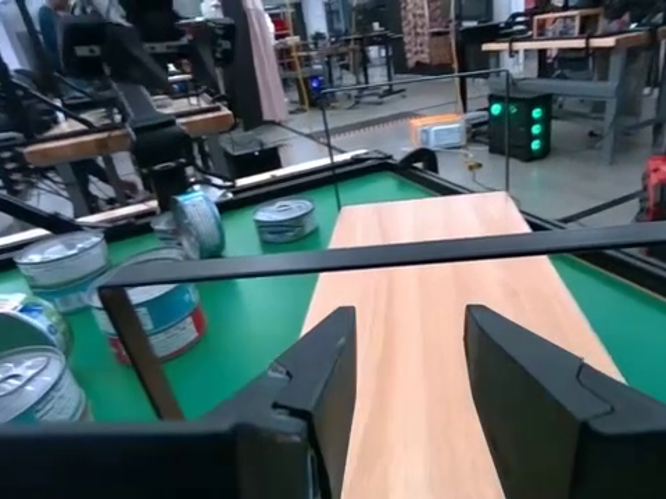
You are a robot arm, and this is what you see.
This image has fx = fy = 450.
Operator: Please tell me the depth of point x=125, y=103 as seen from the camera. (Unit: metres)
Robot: The depth is 0.642 metres.
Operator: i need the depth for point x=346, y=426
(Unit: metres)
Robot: Close to 0.085 metres.
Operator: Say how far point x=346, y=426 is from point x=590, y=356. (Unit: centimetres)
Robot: About 22.9 centimetres, straight-line.
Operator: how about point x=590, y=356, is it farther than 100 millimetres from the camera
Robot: Yes
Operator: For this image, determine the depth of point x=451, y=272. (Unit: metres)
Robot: It's roughly 0.371 metres from the lens.
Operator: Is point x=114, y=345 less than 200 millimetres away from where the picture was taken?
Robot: No
